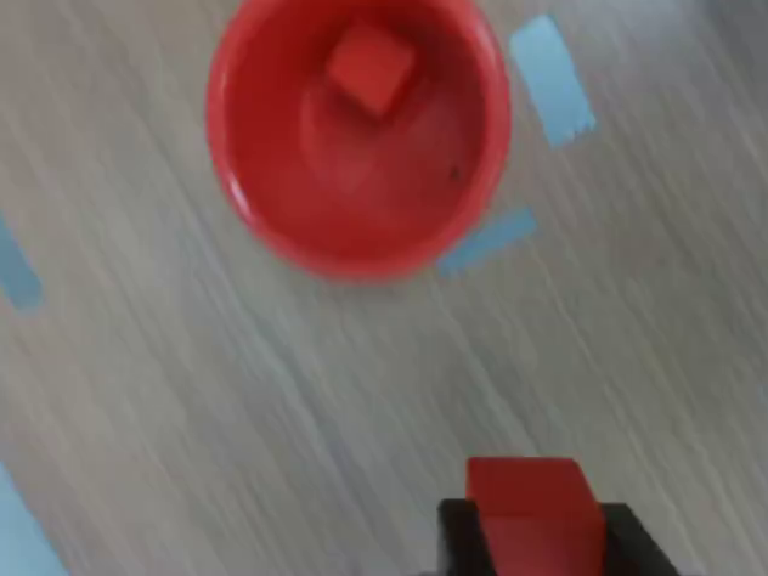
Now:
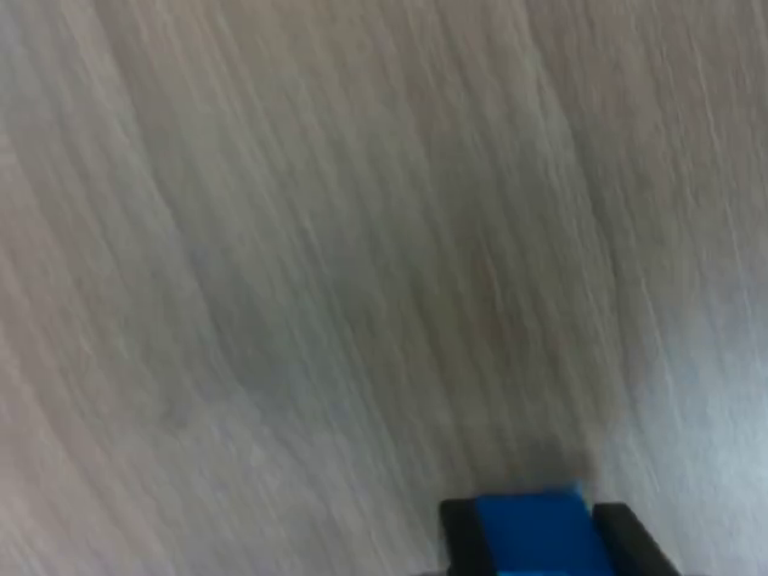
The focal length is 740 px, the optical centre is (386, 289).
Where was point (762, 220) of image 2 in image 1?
[619, 446]
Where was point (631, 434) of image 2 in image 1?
hidden
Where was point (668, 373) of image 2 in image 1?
hidden
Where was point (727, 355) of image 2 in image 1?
hidden
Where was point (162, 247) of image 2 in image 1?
[336, 484]
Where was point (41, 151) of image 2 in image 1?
[278, 447]
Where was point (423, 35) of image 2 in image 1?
[439, 380]
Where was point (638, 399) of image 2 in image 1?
hidden
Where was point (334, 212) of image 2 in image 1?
[413, 460]
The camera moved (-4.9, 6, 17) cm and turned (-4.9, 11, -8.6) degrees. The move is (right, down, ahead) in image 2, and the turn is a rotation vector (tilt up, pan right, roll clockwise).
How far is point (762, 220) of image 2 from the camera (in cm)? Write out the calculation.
Match in image 1: (619, 446)
Lens distortion: small
With the camera's turn undone = (619, 446) rotated by (4.9, -11, 8.6) degrees = (448, 397)
Shift in x = 448 − 762 = -314 px
Pixels from centre = 448 − 386 = 62 px
Depth = (focal length × move right − pixels from centre × move ahead) / shift = (740 × (-4.9) − 62 × 17) / (-314) = (-3626 − 1054) / (-314) = -4680 / (-314) = 14.9 cm
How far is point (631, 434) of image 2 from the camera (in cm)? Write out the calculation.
Match in image 1: hidden, so can't triangulate
Depth ≈ 16.5 cm
